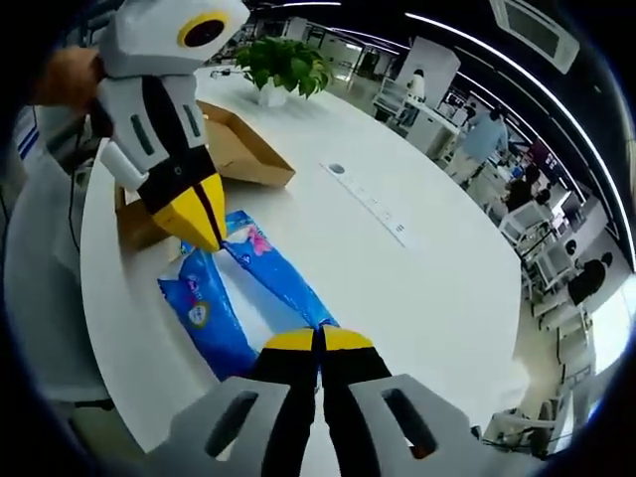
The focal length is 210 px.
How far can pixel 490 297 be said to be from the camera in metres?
0.392

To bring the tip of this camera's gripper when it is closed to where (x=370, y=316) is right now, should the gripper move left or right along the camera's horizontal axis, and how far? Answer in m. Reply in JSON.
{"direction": "right", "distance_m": 0.065}

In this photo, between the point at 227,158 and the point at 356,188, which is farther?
the point at 356,188

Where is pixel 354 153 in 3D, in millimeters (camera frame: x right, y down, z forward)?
(106, -245, 592)

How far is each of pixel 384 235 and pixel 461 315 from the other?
24.2cm

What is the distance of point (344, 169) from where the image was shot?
1.686ft

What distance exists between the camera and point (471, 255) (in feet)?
1.530

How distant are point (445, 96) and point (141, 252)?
6169 mm

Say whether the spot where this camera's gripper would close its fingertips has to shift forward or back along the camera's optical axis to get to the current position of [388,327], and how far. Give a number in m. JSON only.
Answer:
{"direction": "forward", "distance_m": 0.157}

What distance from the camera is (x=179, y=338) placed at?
19.3cm

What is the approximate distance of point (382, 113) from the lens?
3.016m

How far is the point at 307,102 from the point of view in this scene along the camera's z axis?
815mm

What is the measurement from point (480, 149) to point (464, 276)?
2286 mm

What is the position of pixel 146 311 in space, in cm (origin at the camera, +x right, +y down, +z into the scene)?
(-22.8, 10.1, 19.3)

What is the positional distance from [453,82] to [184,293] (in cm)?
660.3

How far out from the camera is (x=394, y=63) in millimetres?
3834

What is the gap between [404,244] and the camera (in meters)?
0.407

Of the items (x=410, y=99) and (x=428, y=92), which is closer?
(x=410, y=99)

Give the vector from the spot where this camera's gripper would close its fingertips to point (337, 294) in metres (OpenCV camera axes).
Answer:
(0.016, 0.032, 0.171)

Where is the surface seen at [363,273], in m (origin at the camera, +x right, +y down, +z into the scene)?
(0.072, 0.063, 0.333)

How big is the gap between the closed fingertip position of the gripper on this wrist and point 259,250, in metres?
0.073

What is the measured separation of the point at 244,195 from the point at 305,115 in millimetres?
508

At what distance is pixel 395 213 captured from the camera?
18.17 inches

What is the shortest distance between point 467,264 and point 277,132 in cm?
63.5

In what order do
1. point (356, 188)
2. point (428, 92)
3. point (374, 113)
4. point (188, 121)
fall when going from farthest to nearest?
point (428, 92), point (374, 113), point (356, 188), point (188, 121)

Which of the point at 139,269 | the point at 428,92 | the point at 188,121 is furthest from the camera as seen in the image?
the point at 428,92
